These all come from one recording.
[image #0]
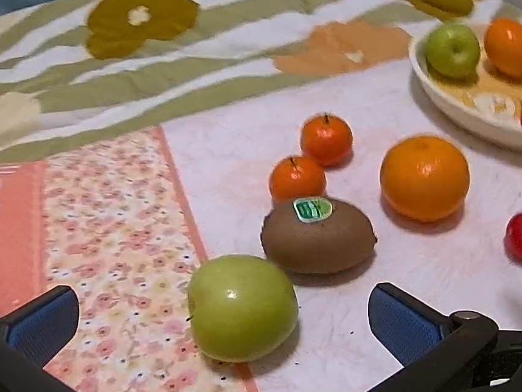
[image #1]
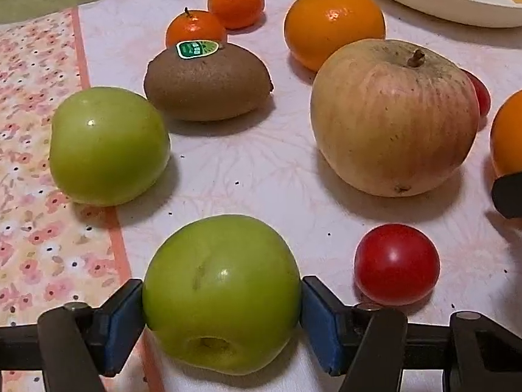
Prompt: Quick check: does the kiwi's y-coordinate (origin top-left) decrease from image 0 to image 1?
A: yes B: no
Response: A

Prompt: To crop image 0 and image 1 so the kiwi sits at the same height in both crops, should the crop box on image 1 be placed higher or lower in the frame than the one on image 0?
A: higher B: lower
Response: A

